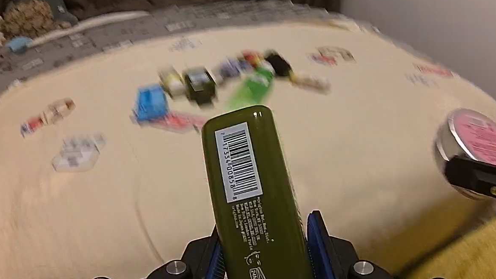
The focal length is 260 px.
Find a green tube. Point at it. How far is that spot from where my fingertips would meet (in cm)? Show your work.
Where the fingertips would meet: pixel (269, 221), depth ≈ 13.1 cm
Green tube: pixel (269, 271), depth ≈ 8.5 cm
Ahead = object depth − fingertip depth = 8.5 − 13.1 = -4.6 cm
Right of the fingertips ≈ 0.0 cm
Down from the fingertips ≈ 0.7 cm
Straight-line distance = √(ahead² + right² + down²) = √((-4.6)² + 0.0² + 0.7²) = 4.7 cm
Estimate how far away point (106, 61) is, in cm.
52.5
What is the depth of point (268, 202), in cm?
9.0
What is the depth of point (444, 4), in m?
1.079
